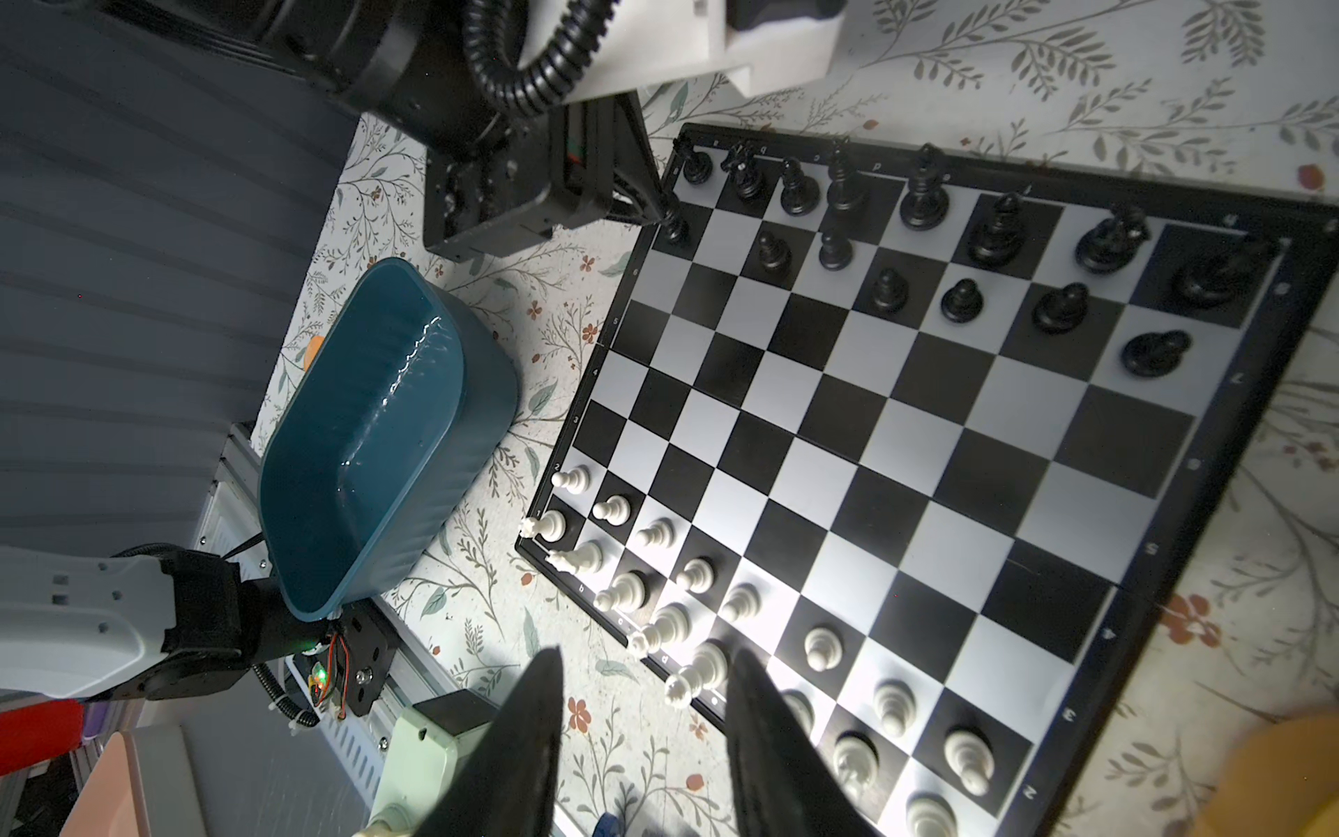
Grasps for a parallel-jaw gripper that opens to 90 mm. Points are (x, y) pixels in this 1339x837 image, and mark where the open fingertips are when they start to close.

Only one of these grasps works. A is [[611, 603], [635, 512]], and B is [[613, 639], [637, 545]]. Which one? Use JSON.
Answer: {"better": "B", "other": "blocked"}

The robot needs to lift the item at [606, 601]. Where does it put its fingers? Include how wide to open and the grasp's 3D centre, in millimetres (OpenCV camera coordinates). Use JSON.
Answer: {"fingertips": [[628, 566], [628, 621]], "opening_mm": 27, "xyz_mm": [-10, 97, 262]}

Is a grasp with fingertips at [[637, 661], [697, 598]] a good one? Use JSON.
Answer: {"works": true}

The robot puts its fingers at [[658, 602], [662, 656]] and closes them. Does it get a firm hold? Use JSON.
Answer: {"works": true}

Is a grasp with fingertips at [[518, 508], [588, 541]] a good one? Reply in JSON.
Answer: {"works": false, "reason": "blocked"}

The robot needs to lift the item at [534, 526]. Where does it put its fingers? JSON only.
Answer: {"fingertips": [[548, 552], [555, 502]]}

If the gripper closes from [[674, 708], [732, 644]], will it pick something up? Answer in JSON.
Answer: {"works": true}

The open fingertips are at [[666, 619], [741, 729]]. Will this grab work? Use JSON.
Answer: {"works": false, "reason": "blocked"}

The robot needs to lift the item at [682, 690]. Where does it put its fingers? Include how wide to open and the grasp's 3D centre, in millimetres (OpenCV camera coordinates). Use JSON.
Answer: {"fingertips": [[668, 714], [729, 630]], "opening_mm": 53, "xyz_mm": [25, 121, 229]}

